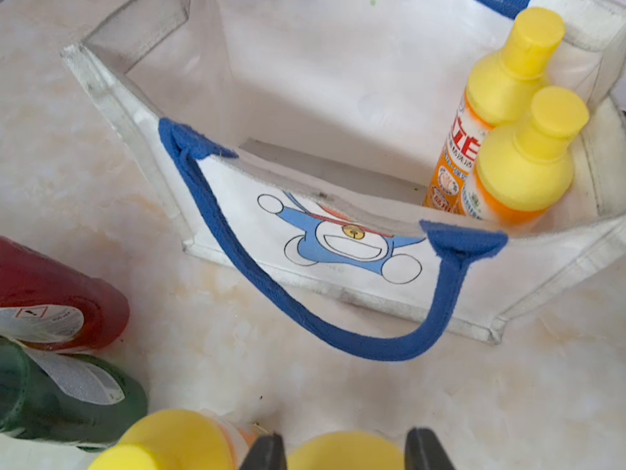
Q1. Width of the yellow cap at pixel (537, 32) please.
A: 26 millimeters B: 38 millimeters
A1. A

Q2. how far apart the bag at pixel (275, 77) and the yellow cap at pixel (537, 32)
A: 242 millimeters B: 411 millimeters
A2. A

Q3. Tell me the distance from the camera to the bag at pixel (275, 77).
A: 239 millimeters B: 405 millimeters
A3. B

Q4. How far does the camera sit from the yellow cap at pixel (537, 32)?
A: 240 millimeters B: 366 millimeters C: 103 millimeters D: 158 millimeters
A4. A

